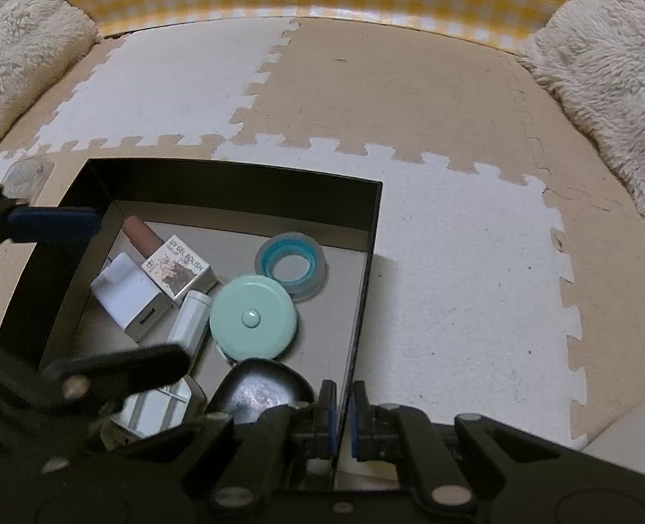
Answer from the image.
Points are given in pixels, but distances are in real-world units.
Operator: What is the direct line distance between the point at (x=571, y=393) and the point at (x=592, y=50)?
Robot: About 36.2 cm
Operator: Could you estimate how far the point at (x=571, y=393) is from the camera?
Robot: About 19.5 cm
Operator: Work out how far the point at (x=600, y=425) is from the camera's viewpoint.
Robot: About 18.1 cm
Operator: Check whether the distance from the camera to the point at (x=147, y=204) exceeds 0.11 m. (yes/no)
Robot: Yes
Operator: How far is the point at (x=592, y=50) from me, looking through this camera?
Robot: About 27.8 cm
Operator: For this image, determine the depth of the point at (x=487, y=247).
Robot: About 25.2 cm
